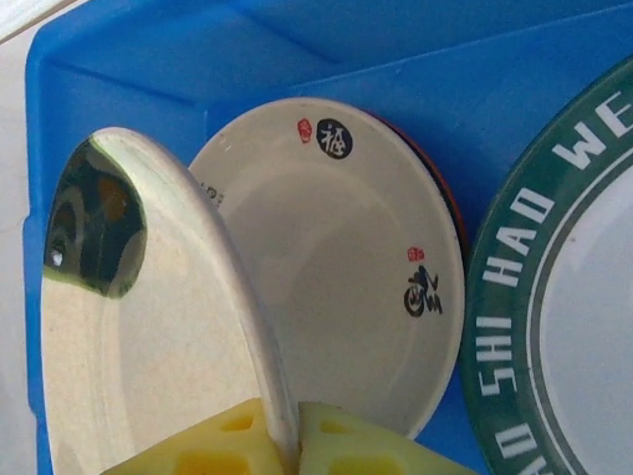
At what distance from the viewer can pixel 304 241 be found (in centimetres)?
20.4

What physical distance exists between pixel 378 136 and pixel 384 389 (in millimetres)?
89

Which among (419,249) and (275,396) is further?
(419,249)

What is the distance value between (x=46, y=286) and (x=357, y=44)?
146 mm

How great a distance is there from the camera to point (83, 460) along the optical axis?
0.166 metres

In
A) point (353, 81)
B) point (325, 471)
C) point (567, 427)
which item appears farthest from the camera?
point (353, 81)

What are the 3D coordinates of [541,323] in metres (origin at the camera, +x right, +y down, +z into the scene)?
(0.069, 0.027, 0.153)

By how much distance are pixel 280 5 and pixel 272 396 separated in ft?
0.407

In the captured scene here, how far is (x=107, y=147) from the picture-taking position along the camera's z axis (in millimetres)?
120

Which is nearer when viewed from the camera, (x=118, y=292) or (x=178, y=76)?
(x=118, y=292)

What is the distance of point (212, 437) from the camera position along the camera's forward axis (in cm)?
7.3

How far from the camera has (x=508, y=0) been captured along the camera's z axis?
15.4 centimetres

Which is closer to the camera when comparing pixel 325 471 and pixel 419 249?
pixel 325 471

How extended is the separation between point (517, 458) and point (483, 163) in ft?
0.333

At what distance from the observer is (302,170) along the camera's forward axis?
0.203 metres

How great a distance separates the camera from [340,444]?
7.2 cm

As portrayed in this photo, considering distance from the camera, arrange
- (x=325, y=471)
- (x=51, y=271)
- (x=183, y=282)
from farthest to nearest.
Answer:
(x=51, y=271), (x=183, y=282), (x=325, y=471)

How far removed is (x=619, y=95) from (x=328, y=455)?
4.92 inches

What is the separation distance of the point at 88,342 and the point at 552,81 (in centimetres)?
18.5

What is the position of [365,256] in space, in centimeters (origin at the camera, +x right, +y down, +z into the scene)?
(1.8, 0.7, 18.7)

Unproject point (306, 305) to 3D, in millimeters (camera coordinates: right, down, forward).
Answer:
(-4, 28, 203)

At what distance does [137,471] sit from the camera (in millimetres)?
63

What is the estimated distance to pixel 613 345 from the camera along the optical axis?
148 mm
